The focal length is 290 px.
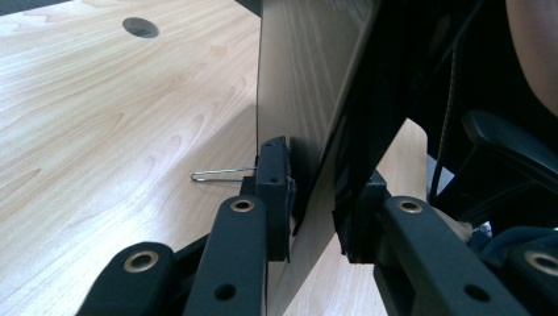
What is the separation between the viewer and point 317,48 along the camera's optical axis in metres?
0.079

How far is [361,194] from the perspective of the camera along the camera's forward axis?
0.249 feet

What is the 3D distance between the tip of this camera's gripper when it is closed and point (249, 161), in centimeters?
24.7

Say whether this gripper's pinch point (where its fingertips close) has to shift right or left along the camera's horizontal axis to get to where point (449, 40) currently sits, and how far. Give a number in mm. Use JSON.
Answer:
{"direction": "right", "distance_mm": 19}

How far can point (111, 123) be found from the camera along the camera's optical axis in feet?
1.003

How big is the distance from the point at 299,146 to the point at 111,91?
31.6cm

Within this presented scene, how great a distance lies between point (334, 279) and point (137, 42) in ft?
1.316

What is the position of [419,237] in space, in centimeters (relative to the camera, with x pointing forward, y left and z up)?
(6.3, -3.1, -1.8)

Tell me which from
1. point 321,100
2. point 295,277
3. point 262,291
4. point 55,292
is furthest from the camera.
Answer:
point 55,292

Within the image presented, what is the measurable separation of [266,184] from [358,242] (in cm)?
3.2

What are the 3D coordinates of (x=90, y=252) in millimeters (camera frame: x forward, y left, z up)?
(229, 152, -76)

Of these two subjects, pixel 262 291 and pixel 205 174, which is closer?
pixel 262 291

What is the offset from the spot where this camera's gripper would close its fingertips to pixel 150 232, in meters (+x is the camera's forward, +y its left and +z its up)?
(0.145, 0.125, -0.065)

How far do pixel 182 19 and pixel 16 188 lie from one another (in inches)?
14.10

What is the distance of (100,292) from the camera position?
0.052 meters

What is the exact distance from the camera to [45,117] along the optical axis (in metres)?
0.278

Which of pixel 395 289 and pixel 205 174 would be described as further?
pixel 205 174

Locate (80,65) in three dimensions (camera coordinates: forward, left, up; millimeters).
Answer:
(334, 233, 110)

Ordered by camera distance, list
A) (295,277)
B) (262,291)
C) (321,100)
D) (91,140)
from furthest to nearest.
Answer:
(91,140), (295,277), (321,100), (262,291)

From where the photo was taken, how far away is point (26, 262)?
20.9 cm

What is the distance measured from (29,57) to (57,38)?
4.6 centimetres

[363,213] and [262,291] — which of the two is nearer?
[262,291]

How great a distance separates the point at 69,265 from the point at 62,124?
143mm

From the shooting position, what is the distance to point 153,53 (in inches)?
15.68

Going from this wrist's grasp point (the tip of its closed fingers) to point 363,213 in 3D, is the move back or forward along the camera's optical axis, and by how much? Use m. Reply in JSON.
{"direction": "back", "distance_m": 0.032}

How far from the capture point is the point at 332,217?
0.274 ft

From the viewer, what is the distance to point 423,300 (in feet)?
0.175
